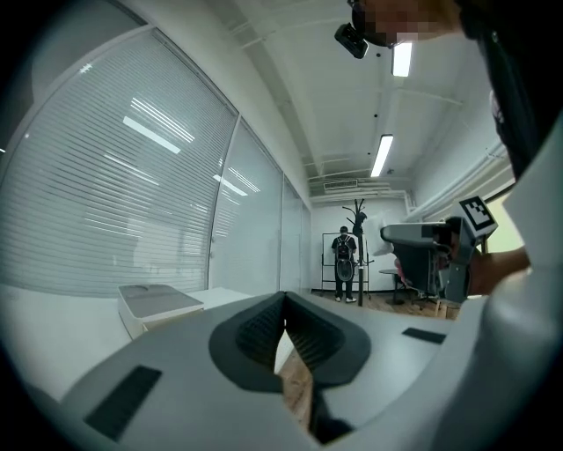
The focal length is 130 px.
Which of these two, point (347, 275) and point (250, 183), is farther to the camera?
point (347, 275)

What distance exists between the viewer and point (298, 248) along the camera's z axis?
8.120 ft

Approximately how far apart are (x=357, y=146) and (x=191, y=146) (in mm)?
3022

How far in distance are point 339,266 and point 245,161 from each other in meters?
2.888

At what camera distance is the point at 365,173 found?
309.6 cm

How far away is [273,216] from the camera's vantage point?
159.2cm

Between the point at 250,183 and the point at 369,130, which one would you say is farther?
the point at 369,130

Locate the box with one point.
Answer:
[157,304]

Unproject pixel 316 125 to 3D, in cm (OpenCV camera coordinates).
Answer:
(62.9, -182.0, 203.0)

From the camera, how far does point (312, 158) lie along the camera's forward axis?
2.847m

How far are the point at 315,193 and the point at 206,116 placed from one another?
3.436 m

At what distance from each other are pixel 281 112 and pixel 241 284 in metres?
2.663

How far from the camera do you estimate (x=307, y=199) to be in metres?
3.356

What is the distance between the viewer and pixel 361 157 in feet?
8.652

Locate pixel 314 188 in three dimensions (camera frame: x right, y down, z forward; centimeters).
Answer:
(97.7, -112.3, 378.9)

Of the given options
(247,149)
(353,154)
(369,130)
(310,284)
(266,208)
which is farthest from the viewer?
(310,284)

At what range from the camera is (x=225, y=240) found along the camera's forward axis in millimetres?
887

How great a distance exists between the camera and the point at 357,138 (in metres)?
2.165
